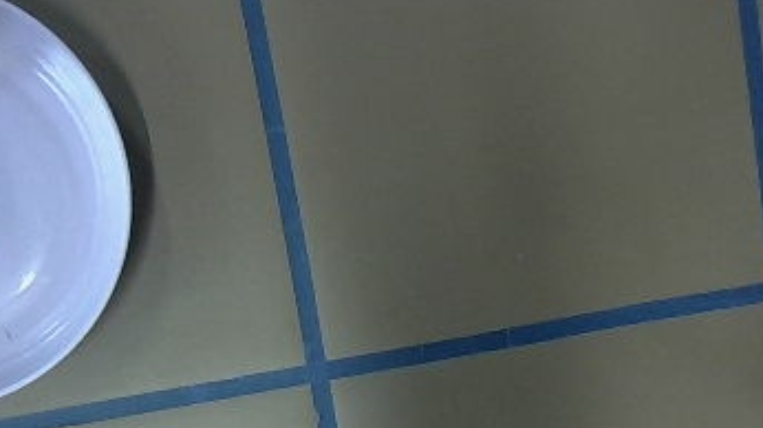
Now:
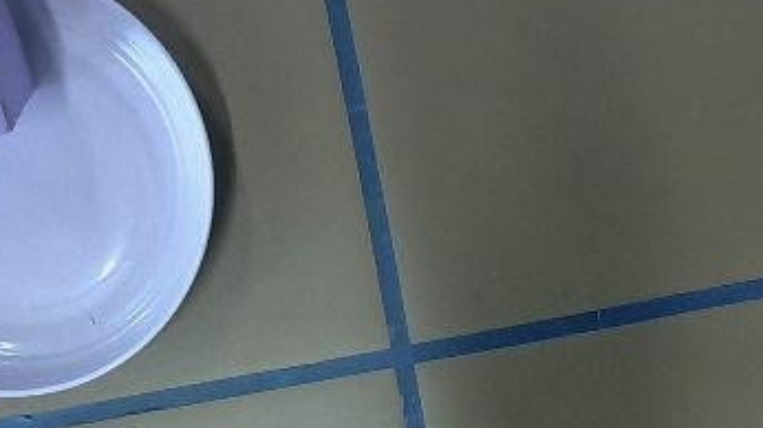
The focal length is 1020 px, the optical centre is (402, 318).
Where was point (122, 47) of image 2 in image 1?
[42, 64]
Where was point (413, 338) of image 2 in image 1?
[328, 355]
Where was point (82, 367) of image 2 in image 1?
out of view
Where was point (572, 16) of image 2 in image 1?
[484, 46]
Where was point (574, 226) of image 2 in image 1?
[485, 247]
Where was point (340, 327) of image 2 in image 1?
[257, 344]
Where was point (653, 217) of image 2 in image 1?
[561, 240]
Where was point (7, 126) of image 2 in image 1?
out of view
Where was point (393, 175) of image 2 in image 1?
[310, 195]
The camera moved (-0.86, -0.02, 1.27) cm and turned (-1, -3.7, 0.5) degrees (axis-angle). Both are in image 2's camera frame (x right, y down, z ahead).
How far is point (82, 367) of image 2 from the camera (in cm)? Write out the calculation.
In image 1: out of view, so can't triangulate
Estimated depth ~ 48.6 cm
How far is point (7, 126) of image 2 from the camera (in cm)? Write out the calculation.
In image 1: out of view, so can't triangulate
Estimated depth ~ 43.8 cm
